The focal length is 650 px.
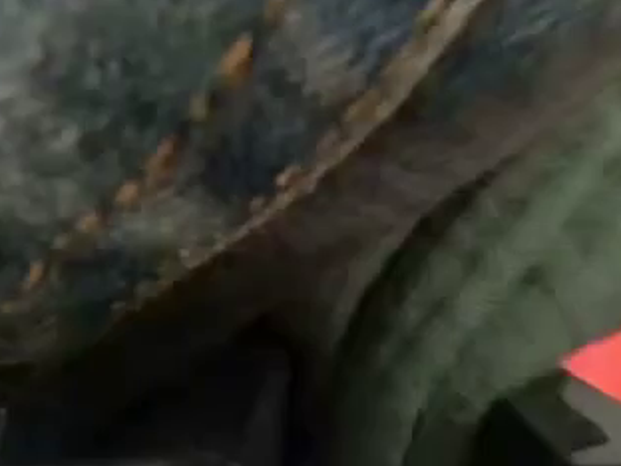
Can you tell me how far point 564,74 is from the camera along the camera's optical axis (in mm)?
66

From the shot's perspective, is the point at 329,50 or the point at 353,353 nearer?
the point at 329,50

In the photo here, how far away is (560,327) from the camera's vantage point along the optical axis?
0.075m

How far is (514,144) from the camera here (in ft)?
0.232

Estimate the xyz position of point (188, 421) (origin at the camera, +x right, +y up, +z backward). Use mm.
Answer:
(-12, -18, -63)

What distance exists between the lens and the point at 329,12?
0.055 m

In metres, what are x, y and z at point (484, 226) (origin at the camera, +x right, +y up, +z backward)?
(0.019, 0.001, -0.073)

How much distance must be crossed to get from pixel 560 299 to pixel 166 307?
45 millimetres

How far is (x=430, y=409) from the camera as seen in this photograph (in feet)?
0.244

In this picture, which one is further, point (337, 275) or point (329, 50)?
point (337, 275)

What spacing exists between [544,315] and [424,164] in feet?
0.075

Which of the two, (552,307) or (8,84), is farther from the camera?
(552,307)

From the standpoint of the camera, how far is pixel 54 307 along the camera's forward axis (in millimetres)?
63

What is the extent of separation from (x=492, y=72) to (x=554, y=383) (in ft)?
0.115

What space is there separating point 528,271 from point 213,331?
0.037 metres

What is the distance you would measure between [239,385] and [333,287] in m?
0.016

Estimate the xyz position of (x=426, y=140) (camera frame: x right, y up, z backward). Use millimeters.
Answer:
(12, 10, -69)

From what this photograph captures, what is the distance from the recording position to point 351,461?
7.8 cm

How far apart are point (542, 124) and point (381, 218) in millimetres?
20

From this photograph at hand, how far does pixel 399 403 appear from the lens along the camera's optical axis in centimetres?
7.4

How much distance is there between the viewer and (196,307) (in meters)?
0.073
